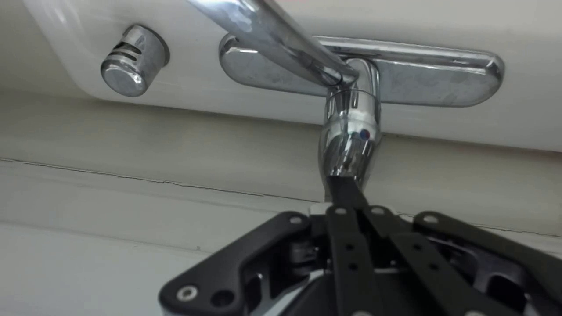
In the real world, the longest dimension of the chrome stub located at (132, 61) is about 6.8 cm.
